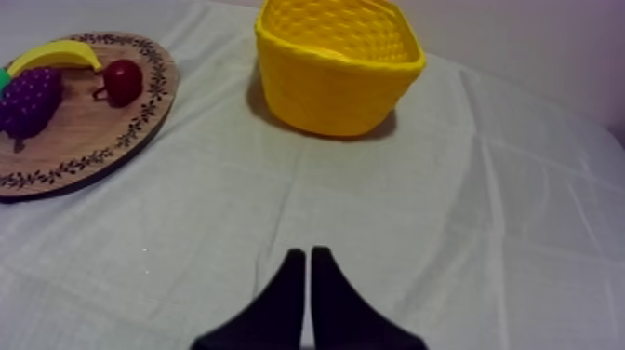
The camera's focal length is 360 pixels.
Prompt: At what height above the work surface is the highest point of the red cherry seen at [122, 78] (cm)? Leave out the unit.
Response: 4.3

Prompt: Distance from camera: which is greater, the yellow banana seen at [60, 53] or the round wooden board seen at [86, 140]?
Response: yellow banana

